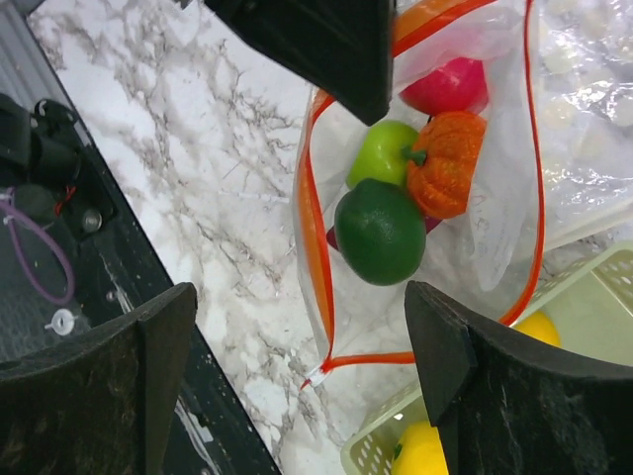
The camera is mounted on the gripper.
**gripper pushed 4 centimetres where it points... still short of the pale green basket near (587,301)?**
Yep

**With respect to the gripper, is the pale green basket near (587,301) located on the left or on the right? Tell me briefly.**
Right, no doubt.

